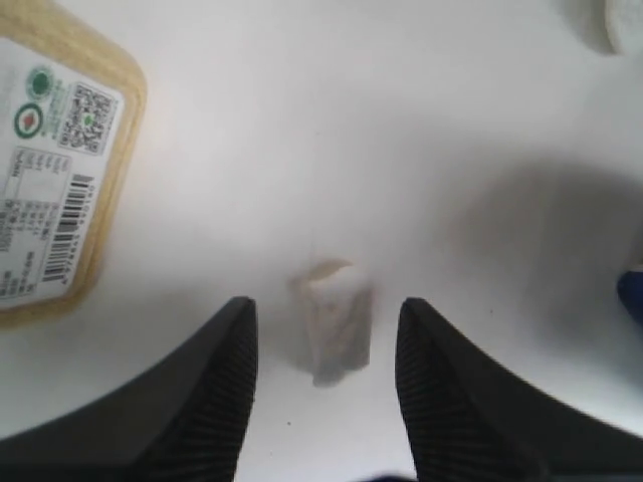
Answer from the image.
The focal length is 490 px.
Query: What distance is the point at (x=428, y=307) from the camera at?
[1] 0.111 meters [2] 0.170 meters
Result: [1]
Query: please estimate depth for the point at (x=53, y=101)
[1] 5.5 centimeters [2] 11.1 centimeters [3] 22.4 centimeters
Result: [2]
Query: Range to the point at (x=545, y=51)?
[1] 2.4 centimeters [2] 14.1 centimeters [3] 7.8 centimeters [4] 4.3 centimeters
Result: [2]
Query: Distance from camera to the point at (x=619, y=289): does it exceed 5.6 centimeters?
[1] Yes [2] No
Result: [1]
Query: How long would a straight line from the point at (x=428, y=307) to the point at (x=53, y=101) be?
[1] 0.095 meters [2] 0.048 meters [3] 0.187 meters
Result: [1]
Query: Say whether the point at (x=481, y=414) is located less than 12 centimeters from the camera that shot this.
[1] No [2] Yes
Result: [2]
